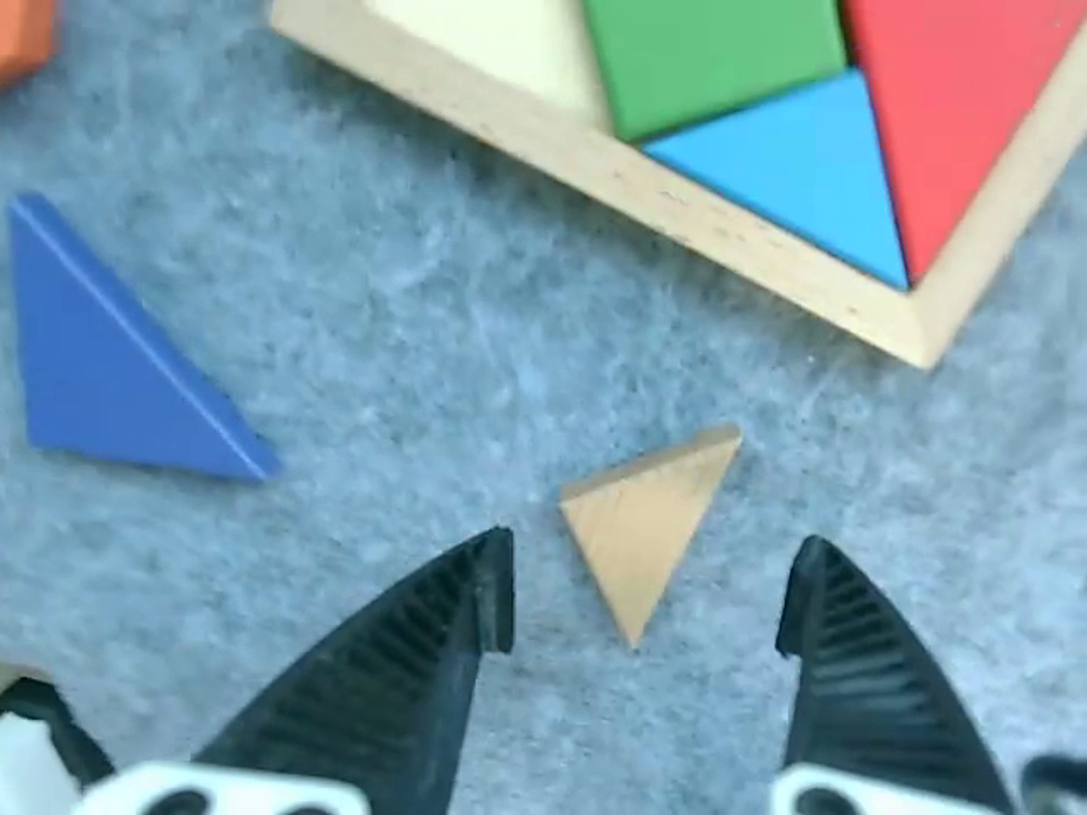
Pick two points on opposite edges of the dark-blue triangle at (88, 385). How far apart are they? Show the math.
Real size: about 3.3 cm
Edge pixels: (28, 439), (156, 325)
Size in pixels = sqrt((156 - 28)^2 + (439 - 325)^2) = 171 px
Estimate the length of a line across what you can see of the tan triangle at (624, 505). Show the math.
Real size: about 2.3 cm
Edge pixels: (580, 482), (690, 539)
Size in pixels = sqrt((690 - 580)^2 + (539 - 482)^2) = 124 px
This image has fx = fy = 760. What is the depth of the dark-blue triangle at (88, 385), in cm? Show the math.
Depth = focal length * real size / size in pixels = 760 * 3.3 / 171 = 14.7 cm
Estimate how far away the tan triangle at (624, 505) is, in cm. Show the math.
Depth = focal length * real size / size in pixels = 760 * 2.3 / 124 = 14.1 cm
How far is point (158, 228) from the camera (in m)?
0.137
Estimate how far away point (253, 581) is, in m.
0.156
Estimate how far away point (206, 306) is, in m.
0.141
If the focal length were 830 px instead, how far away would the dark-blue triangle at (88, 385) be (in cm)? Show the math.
Depth = focal length * real size / size in pixels = 830 * 3.3 / 171 = 16.0 cm
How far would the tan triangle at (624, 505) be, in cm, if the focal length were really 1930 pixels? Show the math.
Depth = focal length * real size / size in pixels = 1930 * 2.3 / 124 = 35.8 cm
